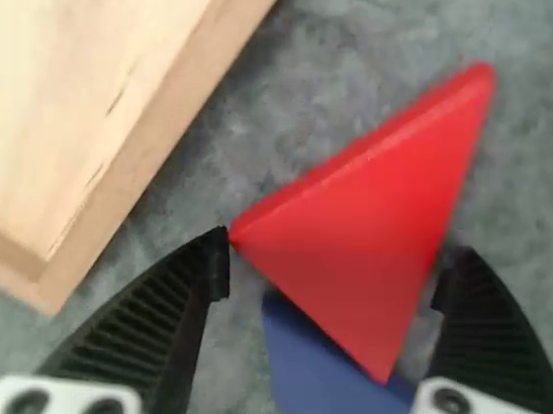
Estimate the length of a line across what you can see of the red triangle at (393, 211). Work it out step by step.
Physical size: about 7.1 cm
Endpoints: (302, 309), (484, 116)
Size in the image = sqrt((484 - 302)^2 + (309 - 116)^2) = 265 px
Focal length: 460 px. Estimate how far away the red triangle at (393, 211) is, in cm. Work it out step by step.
Depth = focal length * physical size / size in the image = 460 * 7.1 / 265 = 12.3 cm
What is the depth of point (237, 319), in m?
0.15
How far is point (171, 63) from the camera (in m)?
0.11
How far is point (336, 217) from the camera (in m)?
0.12
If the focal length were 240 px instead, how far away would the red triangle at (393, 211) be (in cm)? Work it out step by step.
Depth = focal length * physical size / size in the image = 240 * 7.1 / 265 = 6.4 cm
